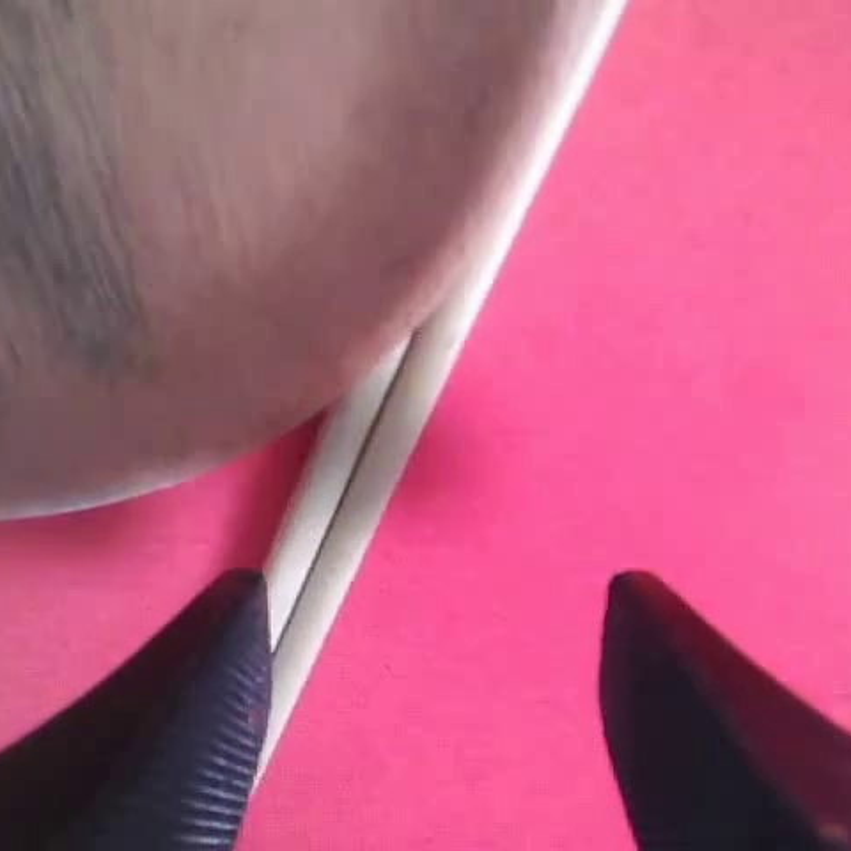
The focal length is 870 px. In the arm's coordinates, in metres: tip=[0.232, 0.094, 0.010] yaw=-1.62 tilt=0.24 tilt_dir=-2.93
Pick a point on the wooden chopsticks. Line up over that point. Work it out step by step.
Wooden chopsticks: at (403, 399)
Where the gripper would land: (434, 539)
Error right in the image ~ -0.005 m
Error up in the image ~ 0.027 m
Image right, in the arm's axes = (cos(yaw), sin(yaw)) = (cos(-1.62), sin(-1.62)) = (-0.049, -0.999)
Image up, in the arm's axes = (-sin(yaw), cos(yaw)) = (0.999, -0.049)
Move = error right * image right + error up * image up = -0.005 * (-0.049, -0.999) + 0.027 * (0.999, -0.049) = (0.027, 0.004) m
New position = tip + move = (0.232, 0.094) + (0.027, 0.004) = (0.259, 0.098) m
Length of the move = sqrt(0.027**2 + 0.004**2) = 0.027 m
Lined up already (within 0.02 m)? 0.027 >= 0.02, so no
